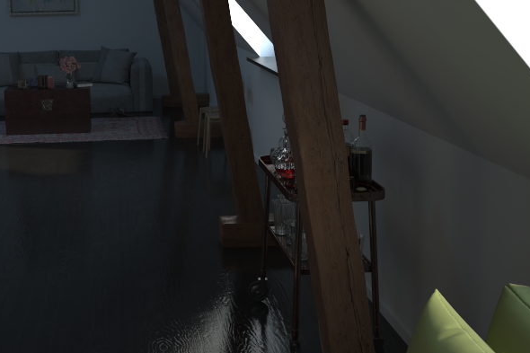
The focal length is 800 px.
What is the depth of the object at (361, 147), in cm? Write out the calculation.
Opposite edges: (361, 114), (361, 186)
True span ≈ 29.3 cm
Span in the image = 186 − 114 = 72 px
Distance = focal length × true span / span in the image = 800 × 29.3 / 72 = 325.6 cm
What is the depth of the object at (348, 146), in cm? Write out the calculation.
Opposite edges: (345, 118), (352, 175)
True span ≈ 24.9 cm
Span in the image = √((352 − 345)² + (175 − 118)²) = 57 px
Distance = focal length × true span / span in the image = 800 × 24.9 / 57 = 349.5 cm
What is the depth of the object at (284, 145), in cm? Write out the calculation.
Opposite edges: (283, 116), (294, 178)
True span ≈ 27.2 cm
Span in the image = √((294 − 283)² + (178 − 116)²) = 63 px
Distance = focal length × true span / span in the image = 800 × 27.2 / 63 = 345.4 cm
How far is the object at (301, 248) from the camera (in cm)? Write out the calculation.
Opposite edges: (301, 229), (304, 261)
True span ≈ 13.5 cm
Span in the image = √((304 − 301)² + (261 − 229)²) = 32 px
Distance = focal length × true span / span in the image = 800 × 13.5 / 32 = 337.5 cm
